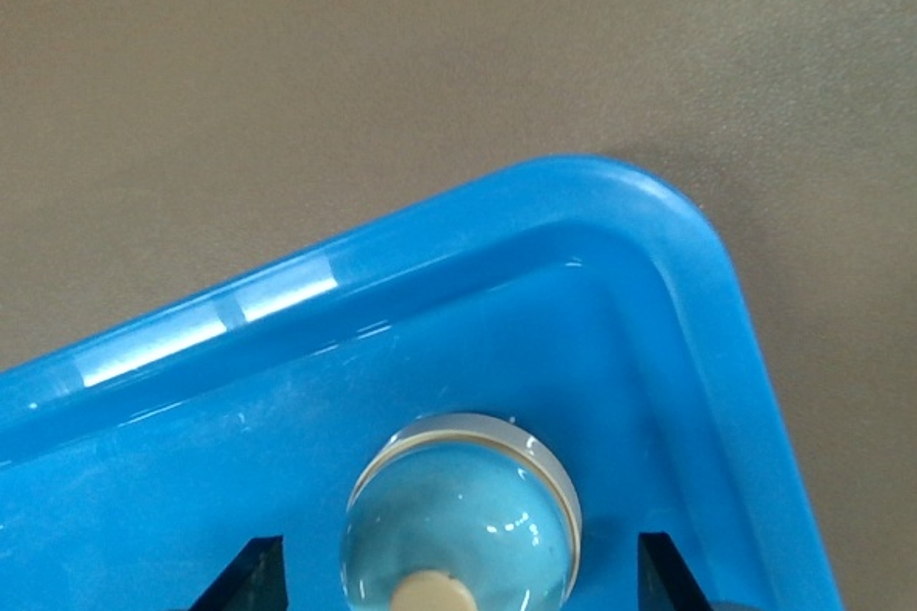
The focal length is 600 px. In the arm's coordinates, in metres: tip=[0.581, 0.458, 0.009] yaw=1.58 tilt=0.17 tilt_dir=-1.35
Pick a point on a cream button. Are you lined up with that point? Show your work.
Cream button: pixel (432, 610)
Spot straight below the gripper: (460, 544)
Error right in the picture: about 0.001 m
Error up in the picture: about 0.003 m
Picture right, in the arm's axes = (cos(yaw), sin(yaw)) = (cos(1.58), sin(1.58)) = (-0.009, 1.000)
Picture up, in the arm's axes = (-sin(yaw), cos(yaw)) = (-1.000, -0.009)
Move = error right * picture right + error up * picture up = 0.001 * (-0.009, 1.000) + 0.003 * (-1.000, -0.009) = (-0.003, 0.001) m
Goal = tip + move = (0.581, 0.458) + (-0.003, 0.001) = (0.578, 0.459) m
Length of the move = sqrt((-0.003)^2 + 0.001^2) = 0.003 m
Lined up (within 0.02 m)? 0.003 < 0.02, so yes
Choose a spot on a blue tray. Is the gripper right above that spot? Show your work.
Blue tray: pixel (556, 296)
Spot straight below the gripper: (460, 544)
Error right in the picture: about 0.025 m
Error up in the picture: about 0.068 m
Picture right, in the arm's axes = (cos(yaw), sin(yaw)) = (cos(1.58), sin(1.58)) = (-0.009, 1.000)
Picture up, in the arm's axes = (-sin(yaw), cos(yaw)) = (-1.000, -0.009)
Move = error right * picture right + error up * picture up = 0.025 * (-0.009, 1.000) + 0.068 * (-1.000, -0.009) = (-0.068, 0.024) m
Goal = tip + move = (0.581, 0.458) + (-0.068, 0.024) = (0.513, 0.482) m
Length of the move = sqrt((-0.068)^2 + 0.024^2) = 0.072 m
Lined up (within 0.02 m)? 0.072 >= 0.02, so no
